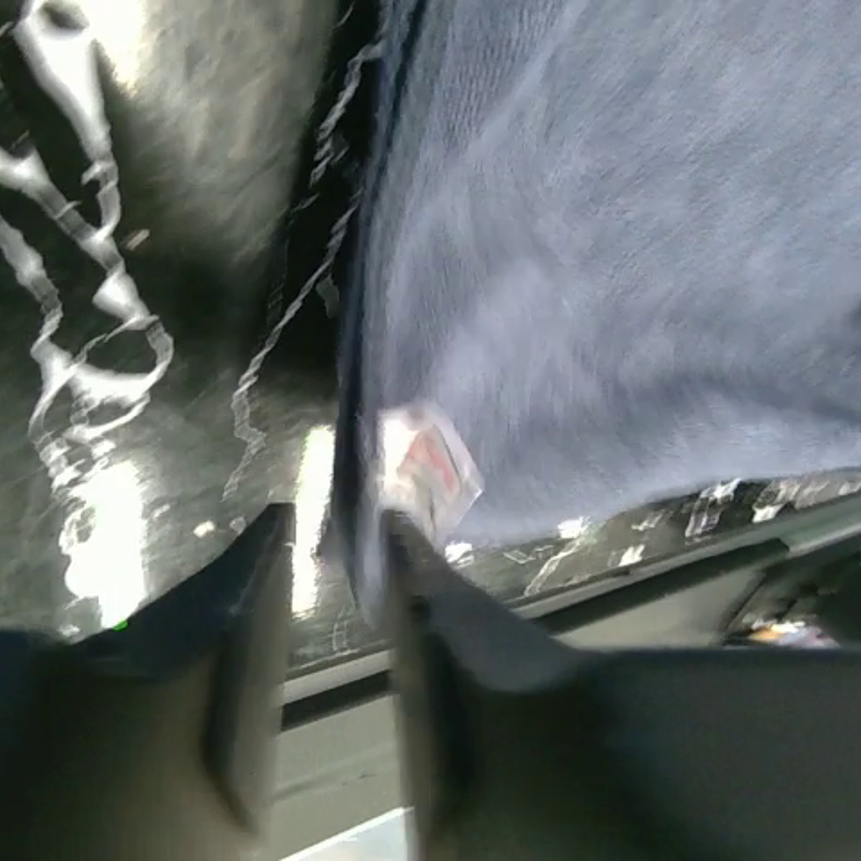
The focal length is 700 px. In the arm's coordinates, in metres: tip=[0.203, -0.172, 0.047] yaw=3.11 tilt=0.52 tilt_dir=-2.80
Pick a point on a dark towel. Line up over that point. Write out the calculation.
Dark towel: pixel (630, 271)
Spot straight below the gripper: (263, 423)
Offset right in the image ≈ 0.106 m
Offset up in the image ≈ 0.023 m
Image right, in the arm's axes = (cos(yaw), sin(yaw)) = (cos(3.11), sin(3.11)) = (-1.000, 0.032)
Image up, in the arm's axes = (-sin(yaw), cos(yaw)) = (-0.032, -1.000)
Move = offset right × image right + offset up × image up = 0.106 × (-1.000, 0.032) + 0.023 × (-0.032, -1.000) = (-0.107, -0.020) m
New position = tip + move = (0.203, -0.172) + (-0.107, -0.020) = (0.096, -0.192) m
Length of the move = √((-0.107)² + (-0.020)²) = 0.109 m
Lined up already (within 0.02 m)? 0.109 ≥ 0.02, so no
